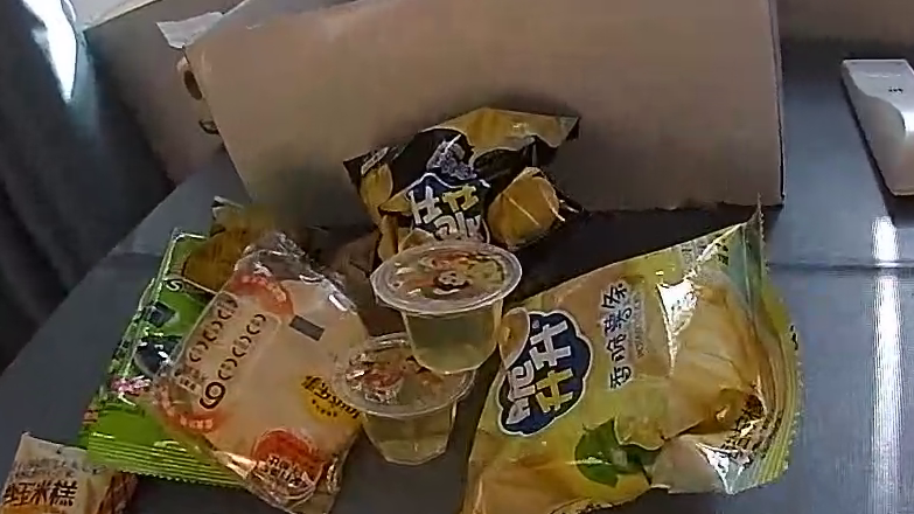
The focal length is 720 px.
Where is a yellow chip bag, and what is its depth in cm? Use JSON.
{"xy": [646, 374], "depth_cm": 18.6}
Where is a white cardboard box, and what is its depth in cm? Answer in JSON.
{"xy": [620, 9], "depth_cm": 26.4}
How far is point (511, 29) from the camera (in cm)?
27.9
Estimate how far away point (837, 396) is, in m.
0.227
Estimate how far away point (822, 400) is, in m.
0.227
